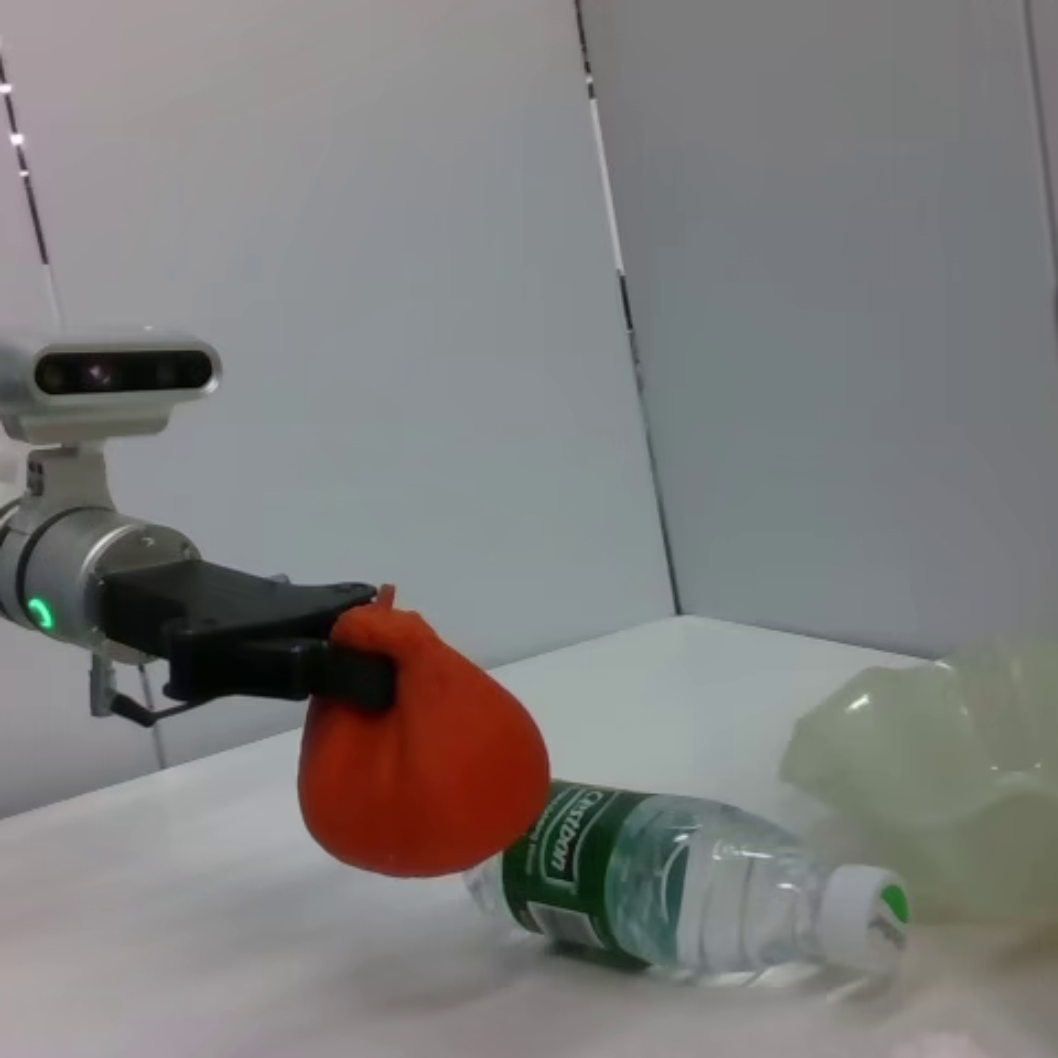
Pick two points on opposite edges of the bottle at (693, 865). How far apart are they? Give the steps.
Actual span ≈ 6.3 cm
Edges: (673, 977), (705, 801)
Span in pixels = sqrt((705 - 673)^2 + (977 - 801)^2) = 179 px
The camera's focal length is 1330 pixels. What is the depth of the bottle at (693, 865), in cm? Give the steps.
Depth = focal length * actual span / span in pixels = 1330 * 6.3 / 179 = 46.8 cm
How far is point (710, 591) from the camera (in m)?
1.02
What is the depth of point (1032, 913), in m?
0.48
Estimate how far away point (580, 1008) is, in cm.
47.9
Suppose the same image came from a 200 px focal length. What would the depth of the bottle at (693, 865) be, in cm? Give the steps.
Depth = focal length * actual span / span in pixels = 200 * 6.3 / 179 = 7.0 cm
